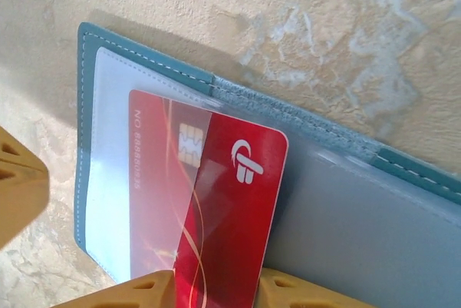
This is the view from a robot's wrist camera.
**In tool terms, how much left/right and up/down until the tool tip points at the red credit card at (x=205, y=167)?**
0.3cm to the left, 3.7cm up

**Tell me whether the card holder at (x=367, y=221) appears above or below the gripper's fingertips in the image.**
above

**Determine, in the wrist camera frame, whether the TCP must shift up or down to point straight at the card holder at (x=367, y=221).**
up

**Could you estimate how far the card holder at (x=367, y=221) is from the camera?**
7.1cm

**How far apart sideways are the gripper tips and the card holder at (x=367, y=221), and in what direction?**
3.6cm to the right

